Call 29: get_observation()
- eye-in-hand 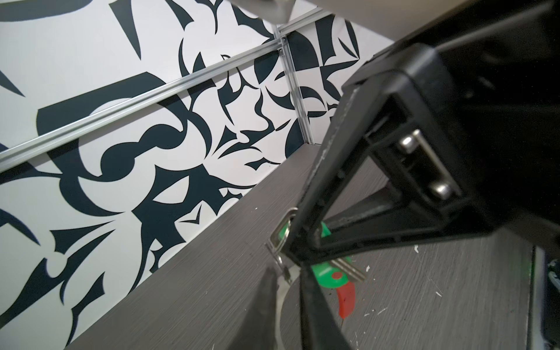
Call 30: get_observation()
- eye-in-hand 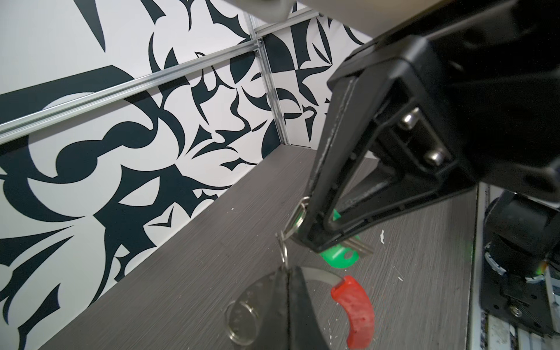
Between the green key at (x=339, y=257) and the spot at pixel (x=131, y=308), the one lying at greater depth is the spot at pixel (x=131, y=308).
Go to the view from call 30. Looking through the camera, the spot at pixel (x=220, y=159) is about 76.8 centimeters away.
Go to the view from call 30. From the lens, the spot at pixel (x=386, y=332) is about 31.5 centimeters away.
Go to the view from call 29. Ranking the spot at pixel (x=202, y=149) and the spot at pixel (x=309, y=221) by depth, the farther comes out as the spot at pixel (x=202, y=149).
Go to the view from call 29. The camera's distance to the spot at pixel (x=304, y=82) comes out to 83.1 centimeters.
